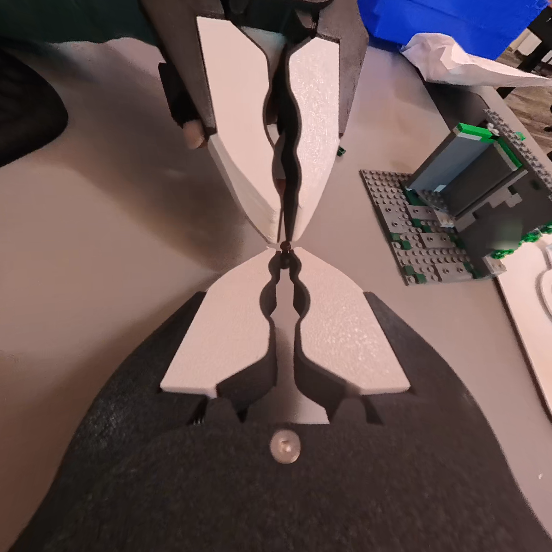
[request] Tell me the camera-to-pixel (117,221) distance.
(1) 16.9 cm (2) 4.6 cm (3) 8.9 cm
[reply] 1
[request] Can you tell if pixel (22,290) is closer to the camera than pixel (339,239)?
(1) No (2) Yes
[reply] 2
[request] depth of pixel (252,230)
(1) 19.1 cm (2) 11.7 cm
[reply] 1
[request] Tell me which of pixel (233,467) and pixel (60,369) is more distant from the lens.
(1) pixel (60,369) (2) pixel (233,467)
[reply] 1
